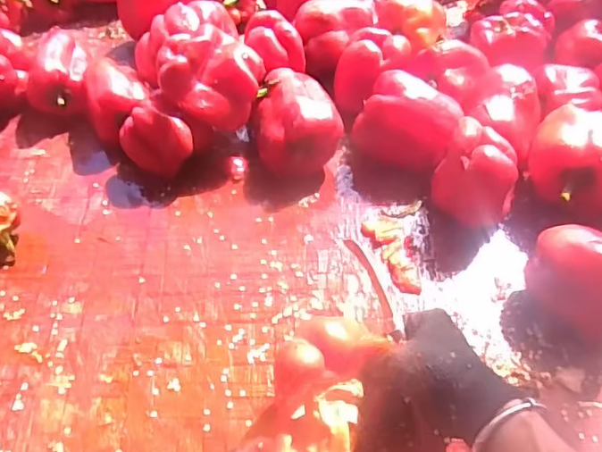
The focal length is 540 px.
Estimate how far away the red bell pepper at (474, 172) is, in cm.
53.7
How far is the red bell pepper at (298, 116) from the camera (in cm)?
61.0
